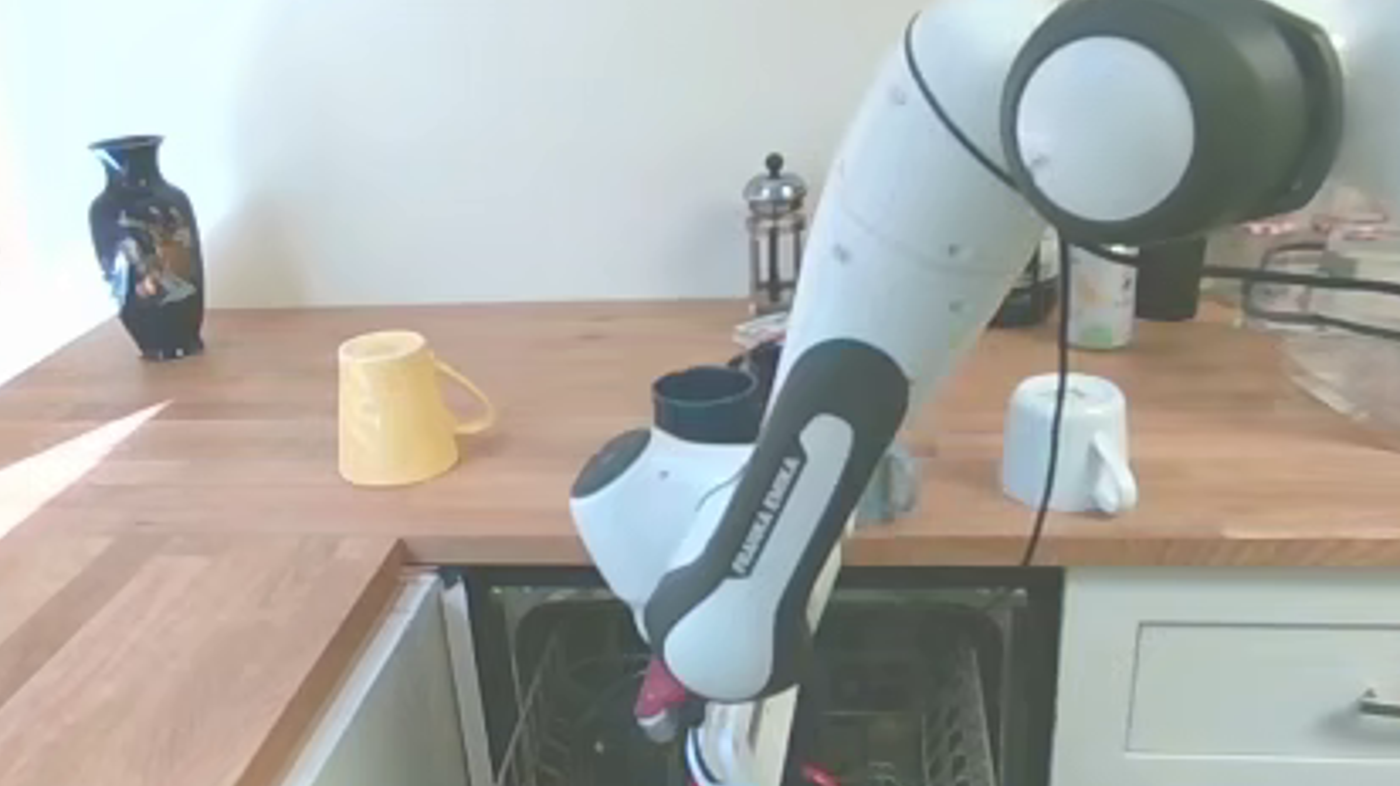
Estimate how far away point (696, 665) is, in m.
0.776
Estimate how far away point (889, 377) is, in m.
0.667
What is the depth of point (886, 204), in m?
0.666
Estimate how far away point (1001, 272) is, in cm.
66.7
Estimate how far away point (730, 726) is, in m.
0.890
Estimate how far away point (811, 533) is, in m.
0.719
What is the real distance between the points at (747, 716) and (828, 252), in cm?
36.8
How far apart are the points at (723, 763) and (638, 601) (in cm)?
11.9
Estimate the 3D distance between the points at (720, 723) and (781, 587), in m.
0.184
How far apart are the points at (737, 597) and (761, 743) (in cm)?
21.1
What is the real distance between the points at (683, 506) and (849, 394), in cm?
20.9
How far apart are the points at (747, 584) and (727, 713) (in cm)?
18.2
